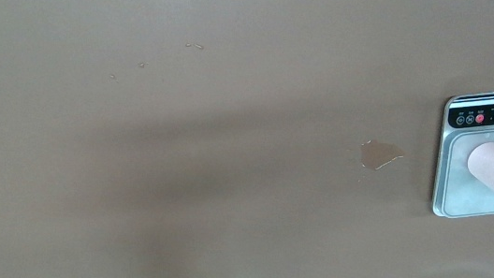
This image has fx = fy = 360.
[request] Would a person facing the camera need to reach to their left to get the spill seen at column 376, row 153?
[reply] yes
[request] If I flick the spill sideways toward whichever left-or-right border of the image is farthest, does it go left or right?
[reply] left
[request] Suppose I mirror this picture across its horizontal axis. Would the scale seen at column 468, row 171 then appear on the right or left?
[reply] right
